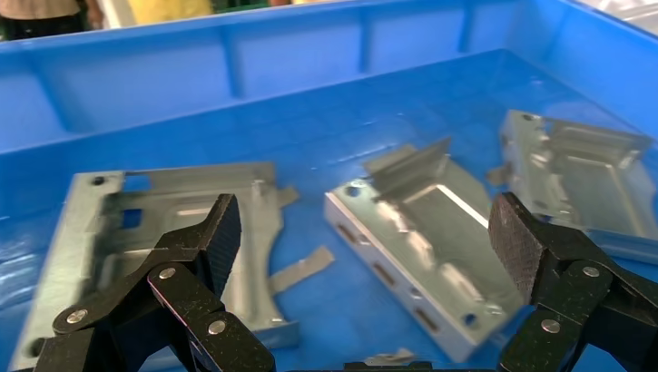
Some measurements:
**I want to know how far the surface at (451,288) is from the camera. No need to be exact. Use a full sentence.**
Along the camera's viewing axis, the surface at (451,288) is 20 cm out.

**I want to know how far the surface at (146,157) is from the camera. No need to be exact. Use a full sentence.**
Along the camera's viewing axis, the surface at (146,157) is 30 cm out.

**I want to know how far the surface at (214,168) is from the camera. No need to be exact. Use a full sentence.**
Along the camera's viewing axis, the surface at (214,168) is 26 cm out.

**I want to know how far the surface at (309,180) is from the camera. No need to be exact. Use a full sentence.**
Along the camera's viewing axis, the surface at (309,180) is 29 cm out.

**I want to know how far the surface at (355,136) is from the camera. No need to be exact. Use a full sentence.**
Along the camera's viewing axis, the surface at (355,136) is 33 cm out.

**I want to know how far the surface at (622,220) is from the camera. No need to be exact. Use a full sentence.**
Along the camera's viewing axis, the surface at (622,220) is 27 cm out.

